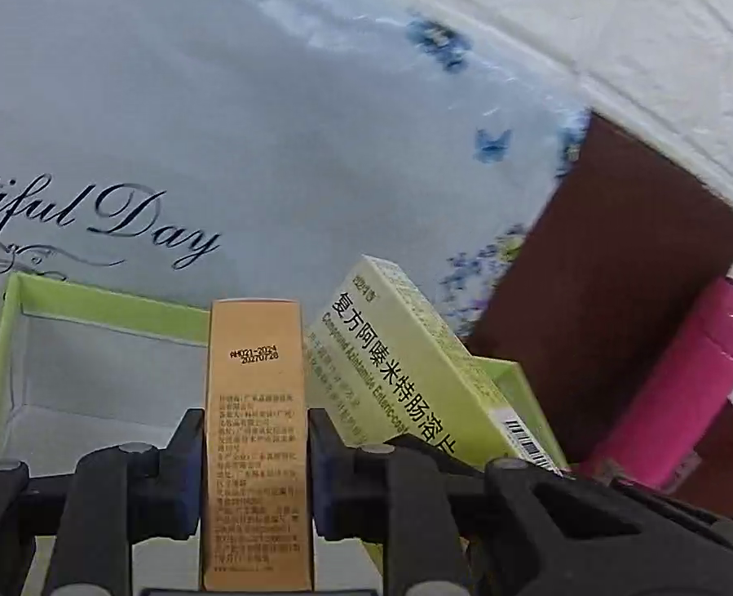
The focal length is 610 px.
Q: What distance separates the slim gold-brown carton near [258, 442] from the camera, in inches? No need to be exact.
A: 5 inches
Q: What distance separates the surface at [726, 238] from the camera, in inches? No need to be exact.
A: 15 inches
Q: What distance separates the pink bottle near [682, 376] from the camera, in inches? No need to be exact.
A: 15 inches
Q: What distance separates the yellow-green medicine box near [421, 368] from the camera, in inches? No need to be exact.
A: 8 inches
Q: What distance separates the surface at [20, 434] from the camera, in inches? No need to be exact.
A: 11 inches
